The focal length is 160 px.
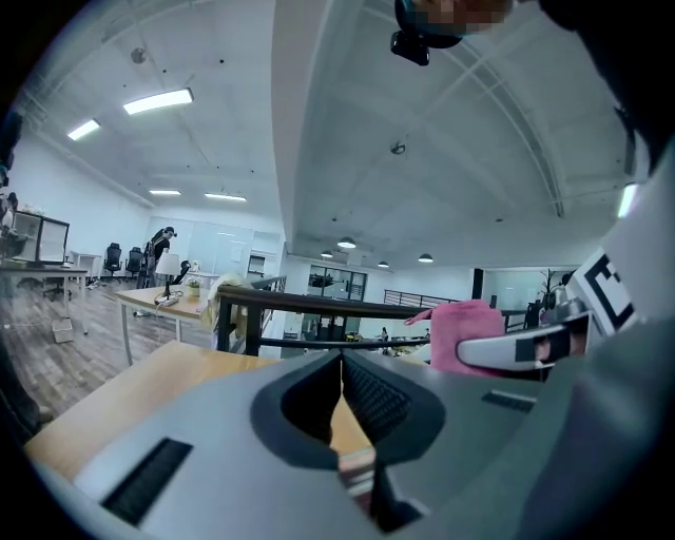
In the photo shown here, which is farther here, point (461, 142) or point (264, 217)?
point (264, 217)

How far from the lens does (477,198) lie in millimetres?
2889

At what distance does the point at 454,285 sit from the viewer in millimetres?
4761

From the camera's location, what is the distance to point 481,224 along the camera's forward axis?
3.82 metres

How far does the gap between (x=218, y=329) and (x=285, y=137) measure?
4.541 feet

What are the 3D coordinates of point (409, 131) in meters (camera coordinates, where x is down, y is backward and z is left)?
(-2.130, -1.831, -1.100)

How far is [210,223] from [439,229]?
740.9 centimetres

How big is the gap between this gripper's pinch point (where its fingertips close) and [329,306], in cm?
64.5

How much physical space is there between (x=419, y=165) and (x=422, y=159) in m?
0.14

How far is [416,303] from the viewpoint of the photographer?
5.89 metres

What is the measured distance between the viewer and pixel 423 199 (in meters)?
3.51

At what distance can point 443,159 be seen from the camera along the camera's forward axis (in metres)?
2.19

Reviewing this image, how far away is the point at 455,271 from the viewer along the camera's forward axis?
15.948 feet

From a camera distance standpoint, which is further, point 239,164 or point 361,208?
point 361,208

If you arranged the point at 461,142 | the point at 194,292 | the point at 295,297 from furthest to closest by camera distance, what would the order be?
the point at 461,142 > the point at 194,292 > the point at 295,297

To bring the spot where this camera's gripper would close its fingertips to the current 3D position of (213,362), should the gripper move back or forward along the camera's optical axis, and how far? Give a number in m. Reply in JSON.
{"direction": "forward", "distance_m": 0.323}

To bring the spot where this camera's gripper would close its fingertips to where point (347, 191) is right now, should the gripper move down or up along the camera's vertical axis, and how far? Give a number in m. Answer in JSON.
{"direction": "up", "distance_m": 2.008}

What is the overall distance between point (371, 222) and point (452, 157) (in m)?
3.15

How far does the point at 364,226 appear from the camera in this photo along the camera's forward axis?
544.0cm

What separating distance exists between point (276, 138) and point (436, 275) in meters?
6.34

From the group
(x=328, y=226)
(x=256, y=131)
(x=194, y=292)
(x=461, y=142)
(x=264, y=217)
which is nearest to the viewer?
(x=194, y=292)

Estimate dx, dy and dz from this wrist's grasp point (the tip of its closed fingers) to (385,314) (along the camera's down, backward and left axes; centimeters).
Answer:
(19.3, -72.4, -25.5)

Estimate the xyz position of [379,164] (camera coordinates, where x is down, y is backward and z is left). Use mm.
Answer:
(-2055, -2667, -799)

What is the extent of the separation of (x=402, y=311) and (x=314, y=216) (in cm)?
488.4

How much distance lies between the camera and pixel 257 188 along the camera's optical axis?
396.9 cm

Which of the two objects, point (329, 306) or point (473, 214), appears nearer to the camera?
point (329, 306)

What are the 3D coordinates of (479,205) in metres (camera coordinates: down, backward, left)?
(-1.669, -3.075, -3.621)
